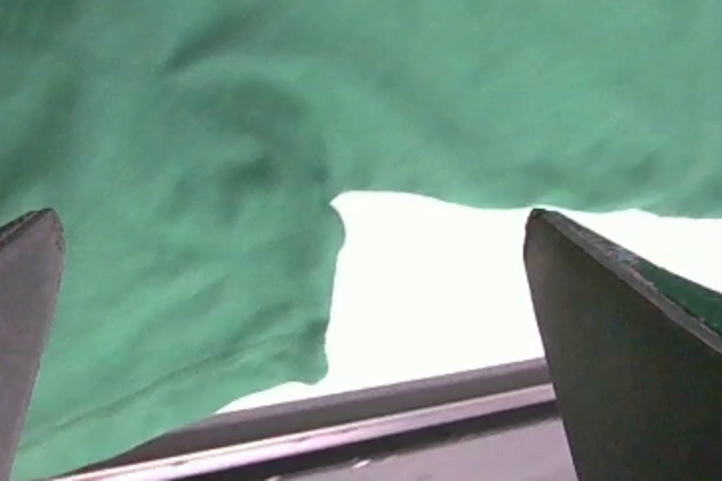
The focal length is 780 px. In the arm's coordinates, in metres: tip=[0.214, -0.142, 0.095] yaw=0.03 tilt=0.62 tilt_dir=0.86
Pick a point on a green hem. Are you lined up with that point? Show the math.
Green hem: pixel (237, 305)
Spot straight below the gripper: (171, 89)
Error right in the picture ≈ 0.017 m
Error up in the picture ≈ -0.080 m
Picture right, in the arm's axes = (cos(yaw), sin(yaw)) = (cos(0.03), sin(0.03)) = (1.000, 0.030)
Picture up, in the arm's axes = (-sin(yaw), cos(yaw)) = (-0.030, 1.000)
Move = error right * picture right + error up * picture up = 0.017 * (1.000, 0.030) + (-0.080) * (-0.030, 1.000) = (0.019, -0.079) m
New position = tip + move = (0.214, -0.142) + (0.019, -0.079) = (0.233, -0.221) m
Length of the move = sqrt(0.019^2 + (-0.079)^2) = 0.081 m
Lined up (within 0.02 m)? 0.081 >= 0.02, so no
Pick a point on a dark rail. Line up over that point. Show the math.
Dark rail: pixel (454, 410)
Spot straight below the gripper: (171, 89)
Error right in the picture ≈ 0.113 m
Error up in the picture ≈ -0.169 m
Picture right, in the arm's axes = (cos(yaw), sin(yaw)) = (cos(0.03), sin(0.03)) = (1.000, 0.030)
Picture up, in the arm's axes = (-sin(yaw), cos(yaw)) = (-0.030, 1.000)
Move = error right * picture right + error up * picture up = 0.113 * (1.000, 0.030) + (-0.169) * (-0.030, 1.000) = (0.118, -0.166) m
New position = tip + move = (0.214, -0.142) + (0.118, -0.166) = (0.332, -0.308) m
Length of the move = sqrt(0.118^2 + (-0.166)^2) = 0.204 m
Lined up to begin with (within 0.02 m)? 0.204 >= 0.02, so no
